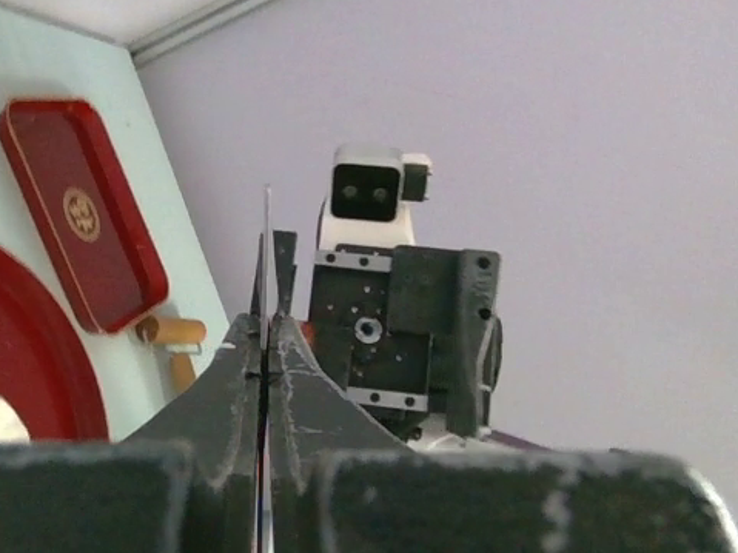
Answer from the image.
The range from the camera to the point at column 441, row 188 is 88.8 cm.
The range from the camera to the point at column 569, row 362 is 90.1 cm.
The range from the camera to the point at column 373, row 164 is 39.1 cm.
The range from the camera to the point at column 529, row 236 is 87.7 cm.
The range from the camera to the point at column 444, row 116 is 87.9 cm.
The range from the camera to the point at column 672, row 430 is 89.9 cm.
The point at column 709, row 415 is at a depth of 88.9 cm.
The direct distance between the point at column 529, row 236 and the point at column 569, row 362 works out to 17.2 cm.
